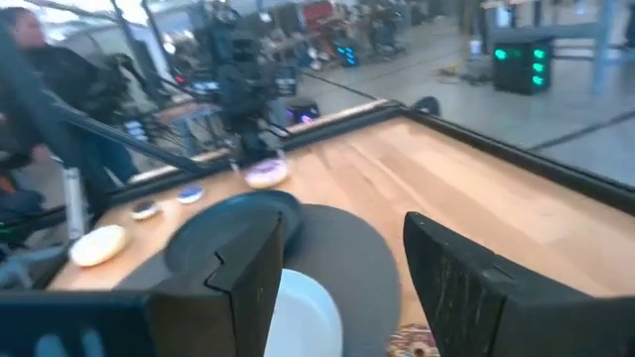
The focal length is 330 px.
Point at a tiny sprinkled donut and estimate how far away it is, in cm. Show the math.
Pixel: (190, 194)
Endpoints: (177, 198), (202, 191)
Size in pixels = √((202 − 177)² + (198 − 191)²) = 26 px
Actual size ≈ 5.3 cm
Distance from the camera = focal length × actual size / size in pixels = 330 × 5.3 / 26 = 67.3 cm
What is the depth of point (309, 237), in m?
0.426
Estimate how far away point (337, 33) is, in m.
4.210
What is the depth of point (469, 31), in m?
4.399
